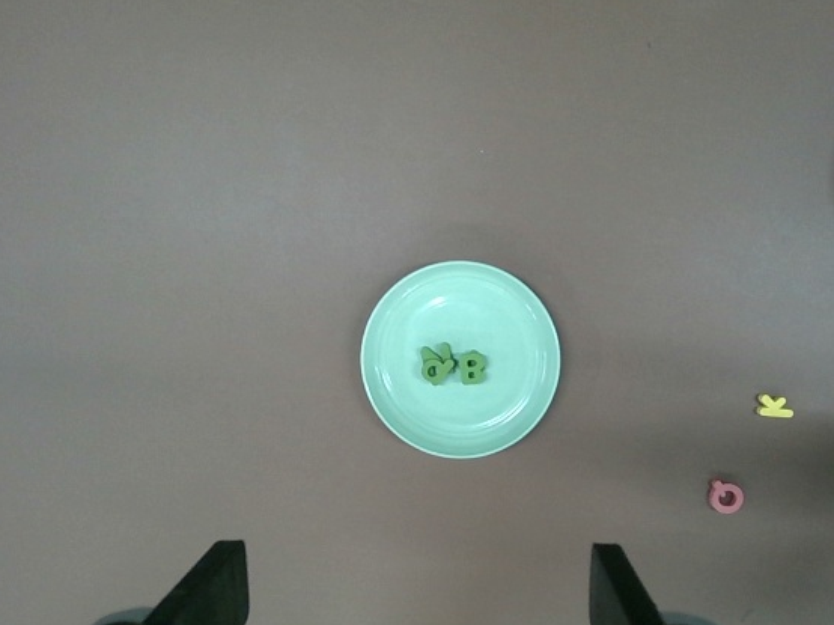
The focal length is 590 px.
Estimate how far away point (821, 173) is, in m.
0.567
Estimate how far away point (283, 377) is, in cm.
62.2
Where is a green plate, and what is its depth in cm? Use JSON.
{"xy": [468, 304], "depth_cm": 59.8}
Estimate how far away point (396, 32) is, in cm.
56.8
